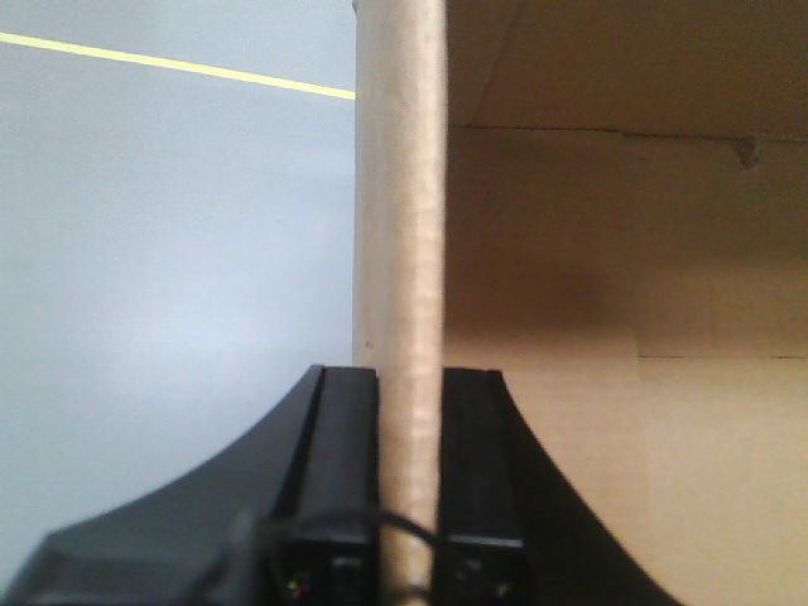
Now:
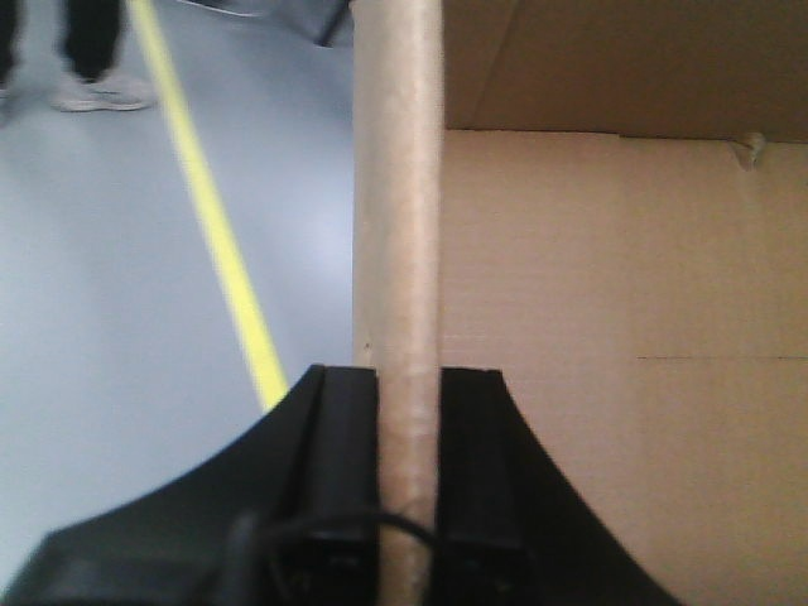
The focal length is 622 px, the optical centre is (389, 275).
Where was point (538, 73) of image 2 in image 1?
[532, 77]
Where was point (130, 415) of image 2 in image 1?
[130, 413]
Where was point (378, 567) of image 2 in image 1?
on the gripper
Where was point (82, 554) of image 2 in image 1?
on the gripper
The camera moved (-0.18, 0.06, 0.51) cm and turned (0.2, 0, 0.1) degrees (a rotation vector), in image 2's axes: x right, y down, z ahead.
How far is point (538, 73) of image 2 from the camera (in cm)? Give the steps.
Match in image 1: (532, 77)
Lens distortion: small
Without the rotation = (532, 77) rotated by (-0.2, 0, -0.1) degrees = (531, 79)
Parallax in x = 531 - 538 = -7 px, too small to triangulate
Depth ≈ 29.5 cm
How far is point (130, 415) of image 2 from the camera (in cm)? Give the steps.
Match in image 1: (130, 413)
Lens distortion: small
Without the rotation = (130, 413) rotated by (-0.2, 0, -0.1) degrees = (130, 416)
Parallax in y = 416 - 415 = 1 px, too small to triangulate
Depth ≈ 110.0 cm
